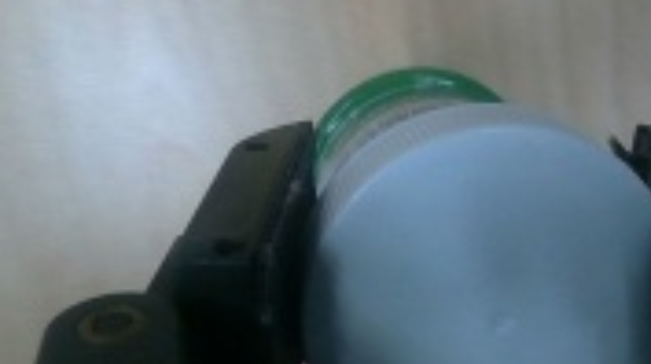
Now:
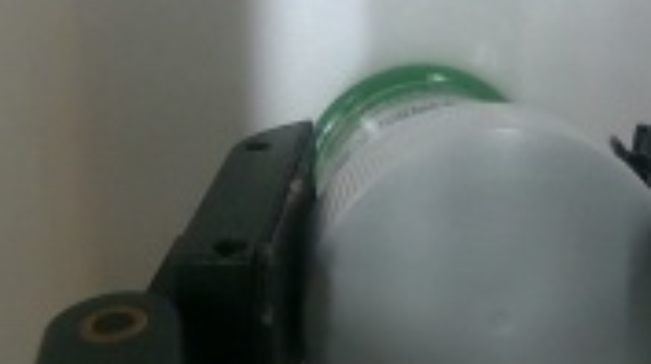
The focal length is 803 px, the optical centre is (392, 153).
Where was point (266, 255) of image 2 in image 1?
on the gripper
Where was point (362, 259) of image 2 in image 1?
moved
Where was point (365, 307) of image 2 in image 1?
moved
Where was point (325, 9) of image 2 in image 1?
out of view
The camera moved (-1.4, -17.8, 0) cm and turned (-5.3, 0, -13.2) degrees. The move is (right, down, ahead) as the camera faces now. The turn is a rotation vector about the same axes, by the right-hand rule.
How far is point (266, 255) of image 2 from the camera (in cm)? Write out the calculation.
Match in image 1: it moves with the camera, so can't triangulate
Depth by eye: about 7.6 cm
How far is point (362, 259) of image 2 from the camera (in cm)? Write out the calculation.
Match in image 1: it moved, so can't triangulate
Depth by eye: about 8.3 cm
